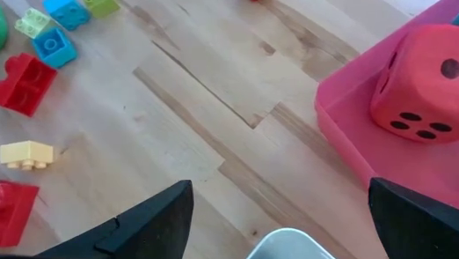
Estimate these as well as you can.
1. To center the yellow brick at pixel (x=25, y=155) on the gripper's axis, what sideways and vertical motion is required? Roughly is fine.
Left by 25 centimetres; down by 5 centimetres.
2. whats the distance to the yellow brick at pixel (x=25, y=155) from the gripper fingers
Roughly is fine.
30 centimetres.
